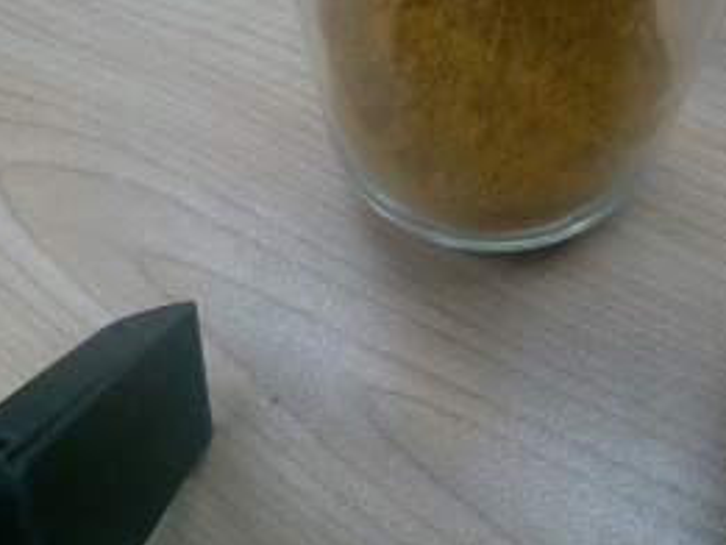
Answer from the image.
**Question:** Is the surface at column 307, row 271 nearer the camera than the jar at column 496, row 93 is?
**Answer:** No

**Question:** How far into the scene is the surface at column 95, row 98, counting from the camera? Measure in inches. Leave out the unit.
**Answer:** 5.3

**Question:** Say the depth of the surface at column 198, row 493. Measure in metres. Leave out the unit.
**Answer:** 0.094

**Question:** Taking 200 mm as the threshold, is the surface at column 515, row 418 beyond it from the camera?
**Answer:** No

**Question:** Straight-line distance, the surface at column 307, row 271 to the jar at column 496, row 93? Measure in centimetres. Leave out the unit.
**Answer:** 5.0

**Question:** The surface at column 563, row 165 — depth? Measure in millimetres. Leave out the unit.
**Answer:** 81

